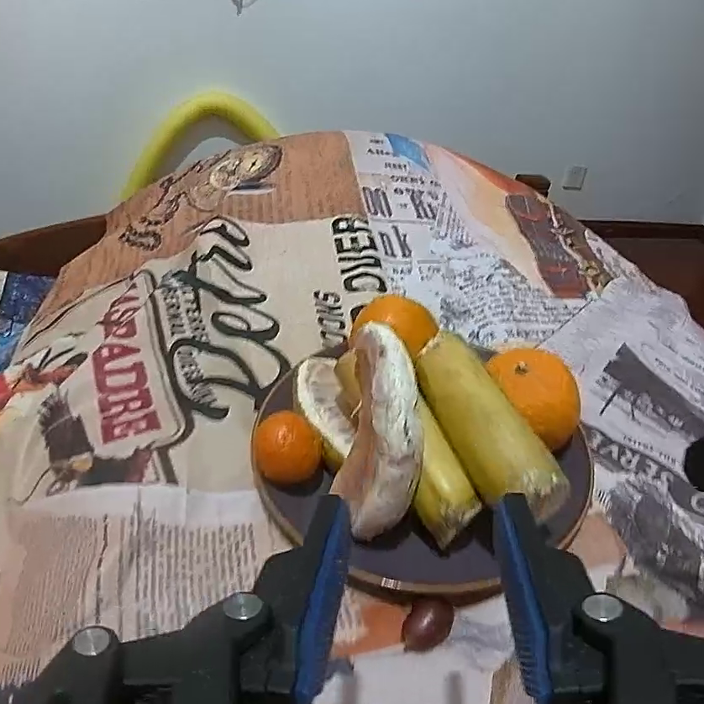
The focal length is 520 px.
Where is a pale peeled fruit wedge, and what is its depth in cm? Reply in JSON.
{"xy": [384, 460], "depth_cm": 22.2}
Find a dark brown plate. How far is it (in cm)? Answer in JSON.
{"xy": [403, 559], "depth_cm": 24.1}
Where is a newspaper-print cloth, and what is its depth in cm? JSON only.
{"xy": [86, 487], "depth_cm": 23.1}
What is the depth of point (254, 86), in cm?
119.7
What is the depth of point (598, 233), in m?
1.96
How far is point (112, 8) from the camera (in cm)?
87.9
